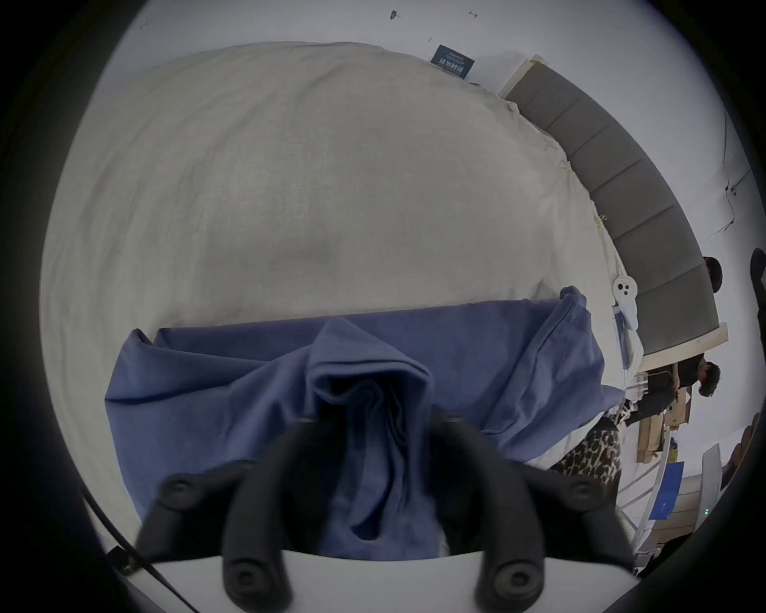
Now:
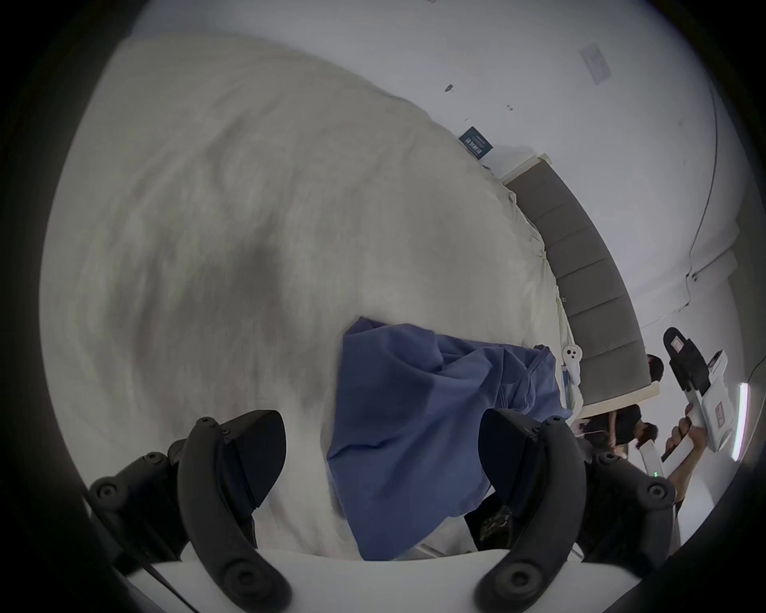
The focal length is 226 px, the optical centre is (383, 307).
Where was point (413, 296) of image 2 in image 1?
[261, 266]
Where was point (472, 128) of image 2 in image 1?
[441, 47]
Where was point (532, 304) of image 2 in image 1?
[554, 227]
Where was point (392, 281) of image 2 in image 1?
[224, 257]
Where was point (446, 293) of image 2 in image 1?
[342, 240]
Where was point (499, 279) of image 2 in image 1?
[484, 196]
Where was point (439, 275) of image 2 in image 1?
[326, 218]
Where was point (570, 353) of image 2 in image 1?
[622, 288]
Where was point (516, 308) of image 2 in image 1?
[524, 235]
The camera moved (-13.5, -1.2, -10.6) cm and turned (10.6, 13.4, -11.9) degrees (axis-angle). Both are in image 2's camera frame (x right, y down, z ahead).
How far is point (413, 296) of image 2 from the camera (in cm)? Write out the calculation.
Same point in image 1: (261, 266)
Lens distortion: too large to triangulate
Depth ≈ 22.3 cm
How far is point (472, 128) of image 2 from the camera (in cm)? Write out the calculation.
Same point in image 1: (441, 47)
Lens distortion: too large to triangulate
Depth ≈ 80.7 cm
